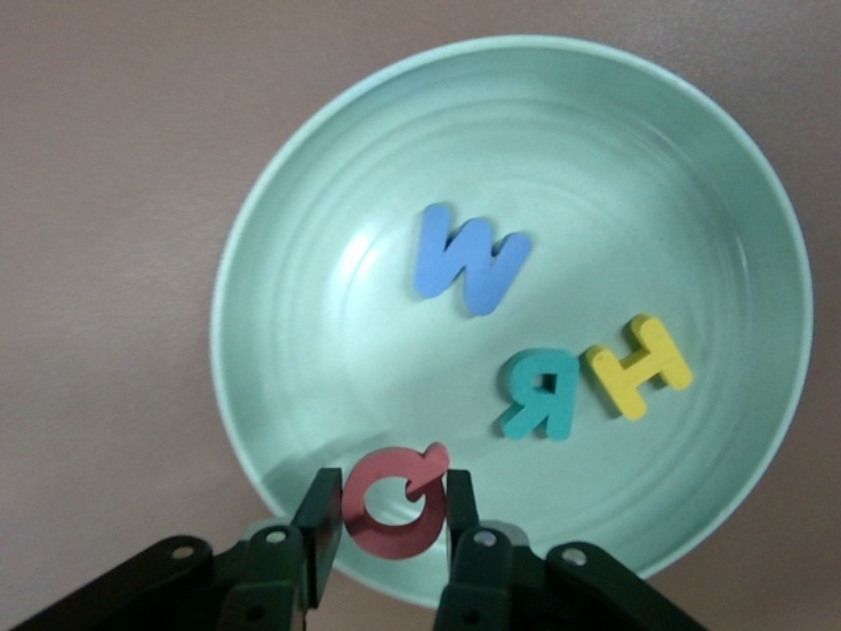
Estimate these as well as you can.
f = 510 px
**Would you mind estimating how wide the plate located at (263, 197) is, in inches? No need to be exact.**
The real width of the plate located at (263, 197) is roughly 8 inches.

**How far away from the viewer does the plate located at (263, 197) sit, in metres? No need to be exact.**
The range from the camera to the plate located at (263, 197) is 0.16 metres.

